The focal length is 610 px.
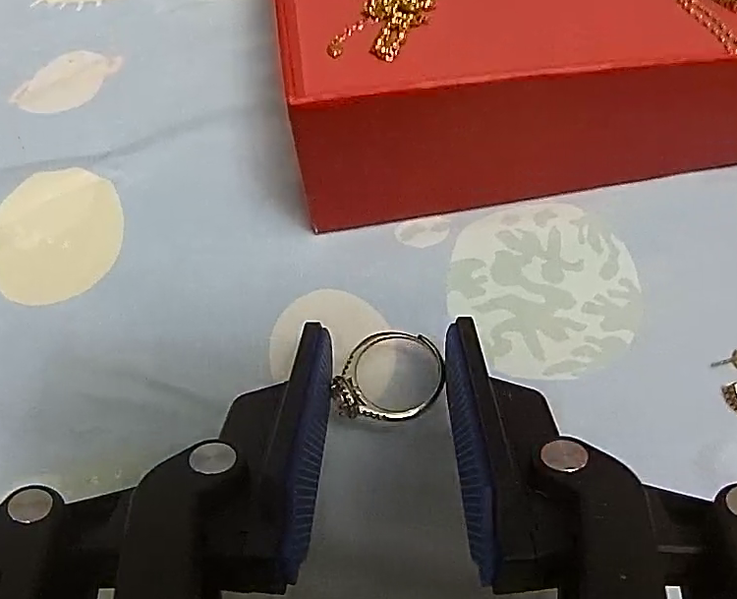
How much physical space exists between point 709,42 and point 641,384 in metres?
0.142

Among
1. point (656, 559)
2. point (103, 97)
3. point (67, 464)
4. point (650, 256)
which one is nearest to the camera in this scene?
point (656, 559)

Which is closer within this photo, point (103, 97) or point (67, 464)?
point (67, 464)

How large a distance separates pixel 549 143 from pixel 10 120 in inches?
6.83

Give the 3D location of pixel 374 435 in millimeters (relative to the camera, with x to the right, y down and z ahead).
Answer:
(1, 31, 135)

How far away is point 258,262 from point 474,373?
0.238ft

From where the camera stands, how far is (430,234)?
157mm

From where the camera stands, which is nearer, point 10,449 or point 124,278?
point 10,449

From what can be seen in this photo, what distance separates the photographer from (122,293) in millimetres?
151

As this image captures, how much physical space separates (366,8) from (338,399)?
0.445ft

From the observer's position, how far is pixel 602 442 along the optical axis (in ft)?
0.433

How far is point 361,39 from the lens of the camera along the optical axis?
18.9 centimetres

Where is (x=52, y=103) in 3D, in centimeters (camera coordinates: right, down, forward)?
(-10.9, -6.2, 18.0)

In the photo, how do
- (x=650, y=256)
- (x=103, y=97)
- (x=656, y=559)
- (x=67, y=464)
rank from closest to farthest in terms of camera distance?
(x=656, y=559) → (x=67, y=464) → (x=650, y=256) → (x=103, y=97)

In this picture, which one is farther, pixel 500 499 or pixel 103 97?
pixel 103 97

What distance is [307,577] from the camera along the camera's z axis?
12.1 cm

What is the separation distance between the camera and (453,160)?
138 mm

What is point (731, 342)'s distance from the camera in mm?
141

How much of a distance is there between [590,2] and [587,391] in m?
0.150

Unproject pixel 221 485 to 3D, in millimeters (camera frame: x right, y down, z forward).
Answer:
(-19, 25, 75)

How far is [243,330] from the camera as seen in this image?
14.6 centimetres

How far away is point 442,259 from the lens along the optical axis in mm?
154

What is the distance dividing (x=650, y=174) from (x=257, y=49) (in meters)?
0.131
